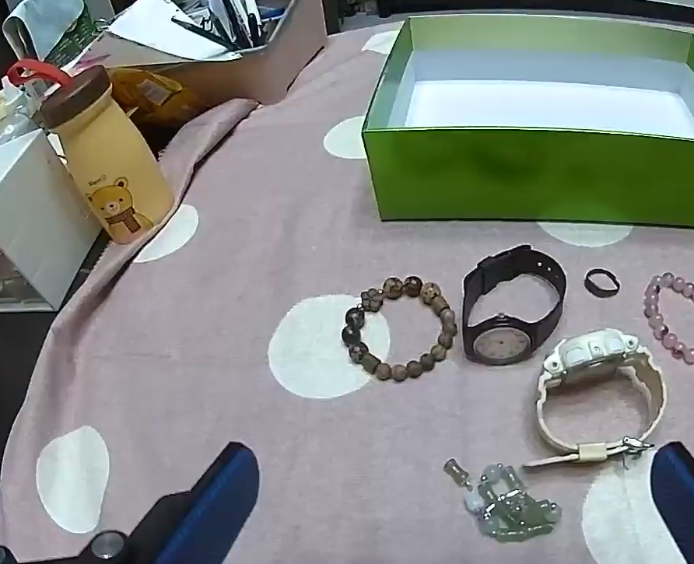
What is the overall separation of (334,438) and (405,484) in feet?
0.14

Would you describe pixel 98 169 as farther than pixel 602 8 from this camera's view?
No

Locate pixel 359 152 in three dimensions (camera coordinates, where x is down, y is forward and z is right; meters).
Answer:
(-0.107, 0.386, 0.007)

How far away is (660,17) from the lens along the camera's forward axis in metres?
1.47

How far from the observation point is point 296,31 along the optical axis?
1.592 feet

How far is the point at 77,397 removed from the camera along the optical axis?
29.0cm

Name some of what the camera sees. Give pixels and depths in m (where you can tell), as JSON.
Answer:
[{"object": "yellow bear bottle", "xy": [114, 166], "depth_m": 0.337}, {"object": "brown bead bracelet", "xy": [400, 330]}, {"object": "empty green box", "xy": [573, 182], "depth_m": 0.264}, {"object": "pen holder", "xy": [254, 42], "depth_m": 0.457}]

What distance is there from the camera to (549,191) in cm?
27.4

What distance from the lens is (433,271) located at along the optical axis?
29.0cm

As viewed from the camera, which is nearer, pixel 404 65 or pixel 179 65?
pixel 404 65

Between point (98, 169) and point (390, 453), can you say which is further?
point (98, 169)

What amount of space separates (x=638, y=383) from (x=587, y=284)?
7.0cm

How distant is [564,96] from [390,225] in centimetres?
22.4

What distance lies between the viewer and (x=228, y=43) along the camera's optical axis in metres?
0.43

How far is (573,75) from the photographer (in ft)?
1.29

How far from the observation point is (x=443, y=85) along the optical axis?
42.9cm

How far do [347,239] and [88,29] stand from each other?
0.51m

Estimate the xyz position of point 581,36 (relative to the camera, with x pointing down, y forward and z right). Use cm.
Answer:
(-23.3, 36.0, 20.2)
